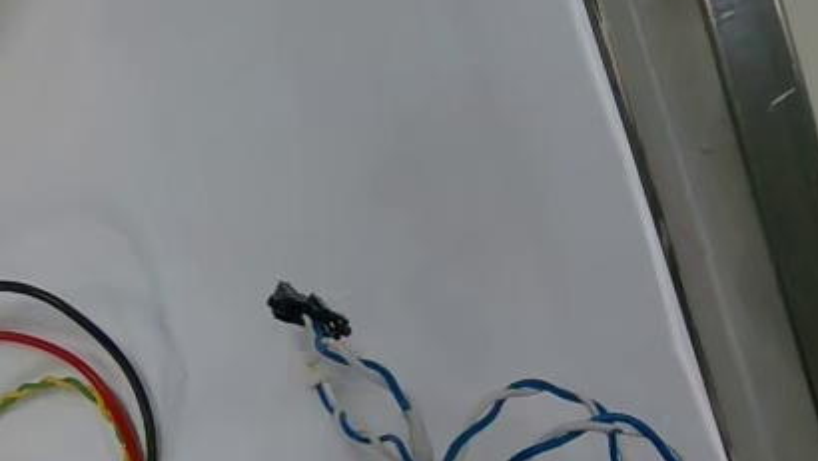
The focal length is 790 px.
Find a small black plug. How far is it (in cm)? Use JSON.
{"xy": [284, 304], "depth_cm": 15.5}
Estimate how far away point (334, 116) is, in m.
0.150
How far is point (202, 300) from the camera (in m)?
0.155
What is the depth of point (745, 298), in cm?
13.4
